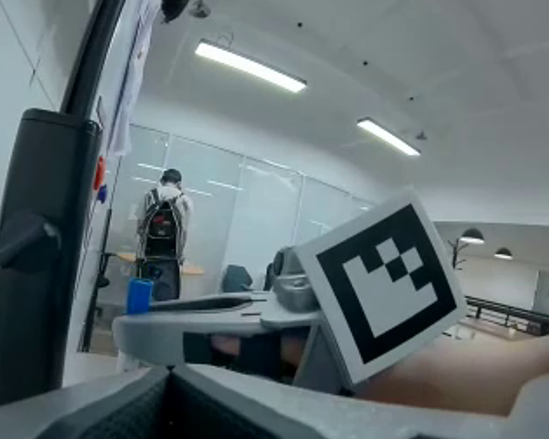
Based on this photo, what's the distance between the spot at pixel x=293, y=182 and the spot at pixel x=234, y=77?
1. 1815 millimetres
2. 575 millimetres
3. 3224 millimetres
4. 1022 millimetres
1

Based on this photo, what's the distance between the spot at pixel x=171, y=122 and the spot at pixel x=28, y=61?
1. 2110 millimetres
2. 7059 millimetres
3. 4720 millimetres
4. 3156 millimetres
1

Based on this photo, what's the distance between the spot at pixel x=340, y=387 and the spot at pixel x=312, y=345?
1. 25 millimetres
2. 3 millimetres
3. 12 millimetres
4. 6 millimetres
1

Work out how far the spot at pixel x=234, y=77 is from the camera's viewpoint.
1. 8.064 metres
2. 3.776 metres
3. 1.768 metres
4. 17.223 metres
2

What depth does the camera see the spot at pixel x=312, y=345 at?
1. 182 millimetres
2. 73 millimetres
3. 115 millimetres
3

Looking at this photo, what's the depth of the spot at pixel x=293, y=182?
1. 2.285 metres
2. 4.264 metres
2

